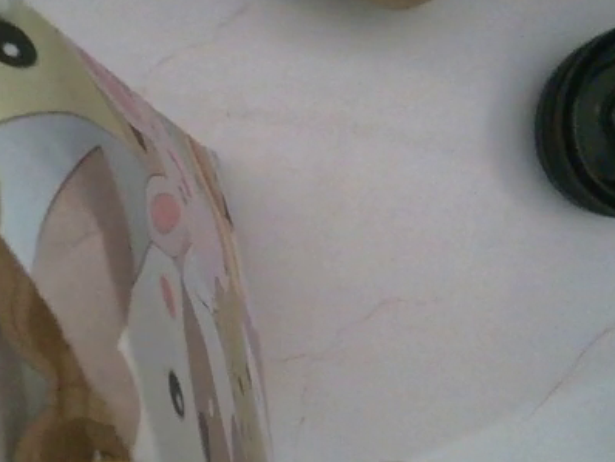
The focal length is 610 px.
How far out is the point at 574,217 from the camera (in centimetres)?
33.3

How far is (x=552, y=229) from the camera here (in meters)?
0.332

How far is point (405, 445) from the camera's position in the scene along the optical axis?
328mm

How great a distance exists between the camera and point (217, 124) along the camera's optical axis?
12.22 inches

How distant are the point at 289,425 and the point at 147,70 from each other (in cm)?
19.9

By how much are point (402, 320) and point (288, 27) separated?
0.530ft

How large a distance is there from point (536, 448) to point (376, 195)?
0.166 meters

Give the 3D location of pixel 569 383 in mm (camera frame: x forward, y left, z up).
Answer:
(337, -141, -83)

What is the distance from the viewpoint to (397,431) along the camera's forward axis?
12.90 inches

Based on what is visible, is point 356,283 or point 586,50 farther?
point 356,283

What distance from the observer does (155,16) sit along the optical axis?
1.000 feet

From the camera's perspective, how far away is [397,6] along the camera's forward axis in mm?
275

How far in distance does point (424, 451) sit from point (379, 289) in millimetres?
93

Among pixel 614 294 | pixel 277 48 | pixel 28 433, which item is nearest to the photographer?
pixel 28 433

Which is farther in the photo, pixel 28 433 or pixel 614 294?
pixel 614 294

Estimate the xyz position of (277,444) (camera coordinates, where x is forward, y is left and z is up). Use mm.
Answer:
(321, 16, -115)

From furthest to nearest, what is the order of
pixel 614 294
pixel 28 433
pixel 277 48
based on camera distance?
pixel 614 294, pixel 277 48, pixel 28 433

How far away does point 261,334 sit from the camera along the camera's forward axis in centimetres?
31.7

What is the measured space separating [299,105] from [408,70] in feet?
0.191

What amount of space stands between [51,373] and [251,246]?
0.386 ft

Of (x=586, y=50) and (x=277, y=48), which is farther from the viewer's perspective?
(x=277, y=48)

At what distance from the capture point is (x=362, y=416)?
0.325 meters

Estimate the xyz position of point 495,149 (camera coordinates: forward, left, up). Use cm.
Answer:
(32.6, -9.6, 4.1)
